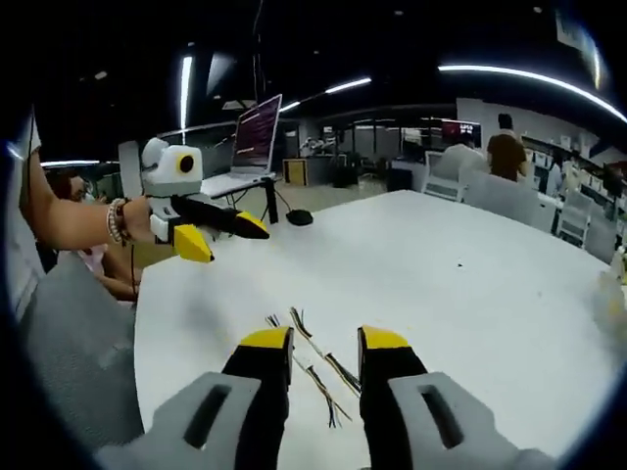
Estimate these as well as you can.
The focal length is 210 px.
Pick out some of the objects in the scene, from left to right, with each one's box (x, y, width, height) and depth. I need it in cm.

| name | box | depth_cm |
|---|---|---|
| laptop | [201, 95, 81, 103] | 59.7 |
| black computer mouse | [286, 210, 28, 16] | 61.6 |
| thin wire bundle | [290, 307, 71, 91] | 19.2 |
| gray chair | [422, 151, 41, 51] | 201.0 |

